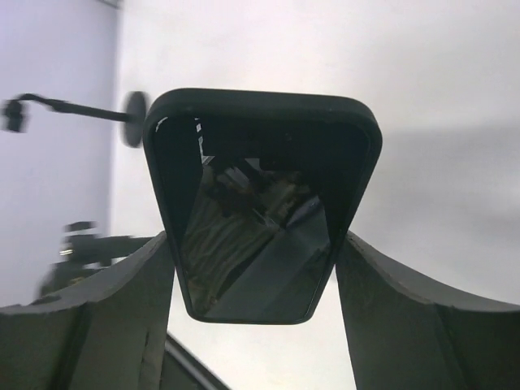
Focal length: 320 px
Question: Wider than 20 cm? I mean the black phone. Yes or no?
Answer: no

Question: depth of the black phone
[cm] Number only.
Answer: 10.7

